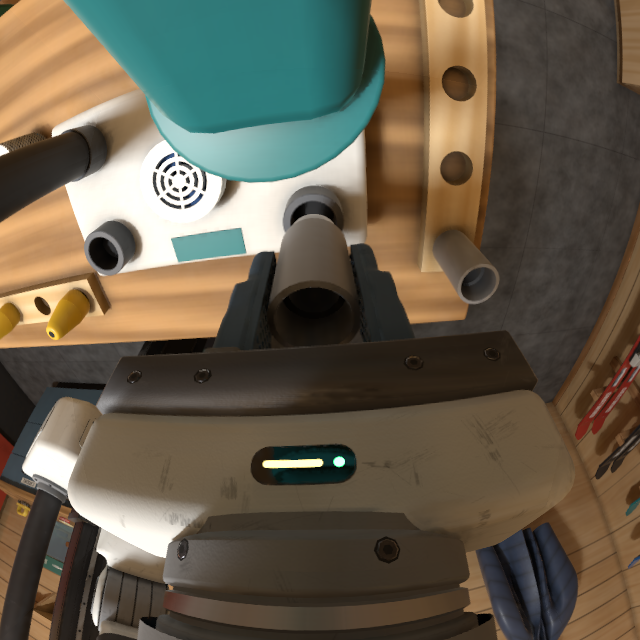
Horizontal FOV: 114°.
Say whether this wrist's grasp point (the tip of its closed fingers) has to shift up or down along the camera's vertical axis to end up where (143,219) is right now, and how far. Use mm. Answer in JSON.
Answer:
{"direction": "up", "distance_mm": 52}

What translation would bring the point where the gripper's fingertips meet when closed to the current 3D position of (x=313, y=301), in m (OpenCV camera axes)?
(0.000, 0.019, -0.006)

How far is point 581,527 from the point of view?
1.132 metres

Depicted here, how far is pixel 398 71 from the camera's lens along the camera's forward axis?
199 mm

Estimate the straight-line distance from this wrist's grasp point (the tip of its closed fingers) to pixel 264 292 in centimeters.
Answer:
4.4

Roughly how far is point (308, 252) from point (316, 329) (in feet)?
0.115

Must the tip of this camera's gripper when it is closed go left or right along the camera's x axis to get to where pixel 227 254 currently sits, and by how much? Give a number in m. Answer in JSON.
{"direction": "left", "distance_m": 0.070}

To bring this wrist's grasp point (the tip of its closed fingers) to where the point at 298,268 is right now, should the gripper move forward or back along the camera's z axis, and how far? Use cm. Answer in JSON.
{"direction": "back", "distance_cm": 3.9}

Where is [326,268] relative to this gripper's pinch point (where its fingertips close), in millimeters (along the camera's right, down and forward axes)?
(6, 9, -39)

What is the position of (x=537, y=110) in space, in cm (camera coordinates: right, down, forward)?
(78.3, -75.4, 79.2)

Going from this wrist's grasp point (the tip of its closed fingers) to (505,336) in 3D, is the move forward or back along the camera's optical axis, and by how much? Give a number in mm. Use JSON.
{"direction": "back", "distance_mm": 86}

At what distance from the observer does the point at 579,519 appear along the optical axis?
3.852 feet

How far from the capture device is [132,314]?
34.6cm

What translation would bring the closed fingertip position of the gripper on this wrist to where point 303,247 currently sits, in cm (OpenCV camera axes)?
(-0.4, -0.3, -2.5)

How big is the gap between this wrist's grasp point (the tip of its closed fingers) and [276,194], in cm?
8.5

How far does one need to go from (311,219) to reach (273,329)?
6.9 cm

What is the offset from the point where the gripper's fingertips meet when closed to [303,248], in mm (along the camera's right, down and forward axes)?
(-4, -3, -25)

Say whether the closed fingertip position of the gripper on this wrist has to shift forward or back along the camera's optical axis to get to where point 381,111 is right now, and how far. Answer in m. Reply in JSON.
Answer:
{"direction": "forward", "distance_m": 0.060}

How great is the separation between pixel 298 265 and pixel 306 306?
3.1 cm

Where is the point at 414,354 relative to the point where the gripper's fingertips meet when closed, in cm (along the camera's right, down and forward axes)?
(2.6, 3.7, -8.7)
